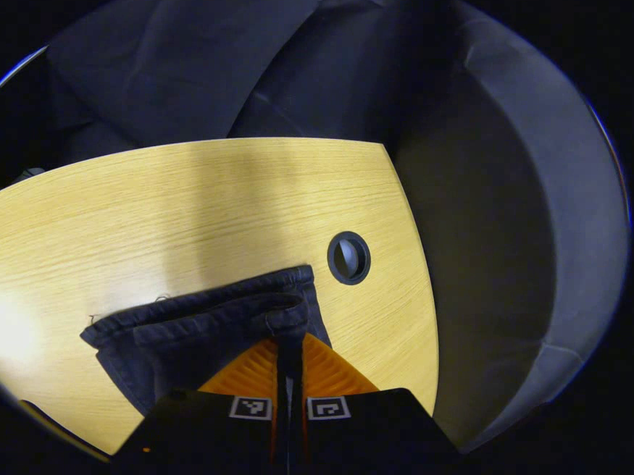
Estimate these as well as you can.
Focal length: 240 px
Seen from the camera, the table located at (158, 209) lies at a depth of 14.3 cm.
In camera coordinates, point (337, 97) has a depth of 33.4 cm.
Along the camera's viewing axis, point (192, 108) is 38.2 cm out.
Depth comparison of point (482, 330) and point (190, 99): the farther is point (190, 99).
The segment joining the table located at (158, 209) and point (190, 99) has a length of 40.6 cm.
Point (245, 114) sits 41.7 cm from the camera.
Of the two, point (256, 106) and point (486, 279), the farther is point (256, 106).
